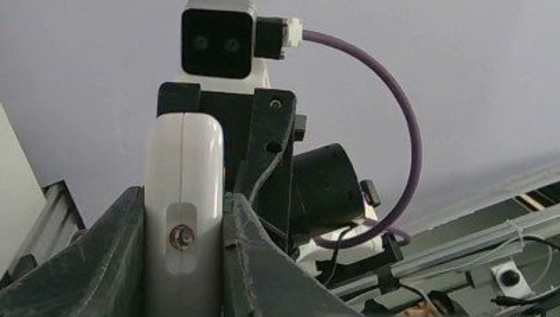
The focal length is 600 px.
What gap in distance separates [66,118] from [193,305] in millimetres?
741

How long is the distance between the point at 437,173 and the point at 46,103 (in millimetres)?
590

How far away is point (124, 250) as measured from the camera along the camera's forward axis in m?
0.100

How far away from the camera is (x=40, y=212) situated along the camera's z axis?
0.724 meters

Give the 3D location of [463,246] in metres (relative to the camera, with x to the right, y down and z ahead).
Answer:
(0.265, 0.128, 0.925)

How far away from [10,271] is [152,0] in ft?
1.279

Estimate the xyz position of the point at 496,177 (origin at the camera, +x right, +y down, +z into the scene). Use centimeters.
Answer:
(33.4, 2.8, 98.6)

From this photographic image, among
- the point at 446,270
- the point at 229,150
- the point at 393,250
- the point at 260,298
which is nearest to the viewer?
the point at 260,298

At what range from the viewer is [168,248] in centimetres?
12.0

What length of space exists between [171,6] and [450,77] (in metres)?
0.422

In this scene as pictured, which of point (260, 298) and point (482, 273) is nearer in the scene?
point (260, 298)

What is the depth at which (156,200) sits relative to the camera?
12.3 cm

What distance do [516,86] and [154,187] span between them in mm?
908

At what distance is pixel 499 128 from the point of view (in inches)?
37.80

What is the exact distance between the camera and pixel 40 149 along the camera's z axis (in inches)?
31.69

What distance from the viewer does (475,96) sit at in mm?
934

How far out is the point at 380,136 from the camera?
923 millimetres

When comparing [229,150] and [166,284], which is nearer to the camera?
[166,284]

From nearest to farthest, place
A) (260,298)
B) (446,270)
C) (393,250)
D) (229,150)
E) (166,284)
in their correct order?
(260,298) → (166,284) → (229,150) → (393,250) → (446,270)

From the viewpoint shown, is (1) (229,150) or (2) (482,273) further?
(2) (482,273)

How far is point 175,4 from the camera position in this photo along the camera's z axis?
2.578 ft

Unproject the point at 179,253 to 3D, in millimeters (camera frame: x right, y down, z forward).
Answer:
(-20, 19, 120)
